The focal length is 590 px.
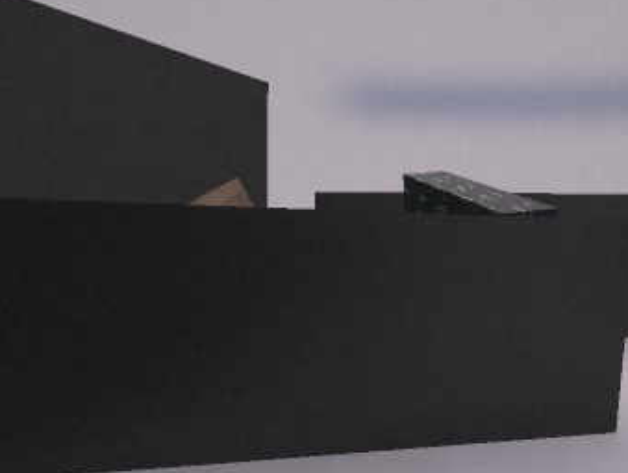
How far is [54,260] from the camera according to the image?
483 mm

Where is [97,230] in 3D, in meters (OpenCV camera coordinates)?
(-0.165, -0.002, 0.487)

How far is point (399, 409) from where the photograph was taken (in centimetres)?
53.0

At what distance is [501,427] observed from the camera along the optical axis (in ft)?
1.794

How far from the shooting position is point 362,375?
0.523m

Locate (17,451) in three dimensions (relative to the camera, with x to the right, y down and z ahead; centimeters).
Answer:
(-23.2, 17.1, 48.2)

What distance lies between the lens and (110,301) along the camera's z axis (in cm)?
48.9

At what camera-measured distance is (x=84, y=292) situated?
1.595ft

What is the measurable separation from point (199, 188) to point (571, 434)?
1.020 m

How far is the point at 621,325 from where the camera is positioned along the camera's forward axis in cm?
56.4

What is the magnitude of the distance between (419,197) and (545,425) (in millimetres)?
356

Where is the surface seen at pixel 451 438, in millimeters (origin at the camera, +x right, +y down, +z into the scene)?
(131, 193, 539)

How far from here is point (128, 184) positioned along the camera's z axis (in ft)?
4.041

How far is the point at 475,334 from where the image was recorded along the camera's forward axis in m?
0.539

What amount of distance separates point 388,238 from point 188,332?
18.8 centimetres

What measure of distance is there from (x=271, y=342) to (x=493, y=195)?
12.33 inches
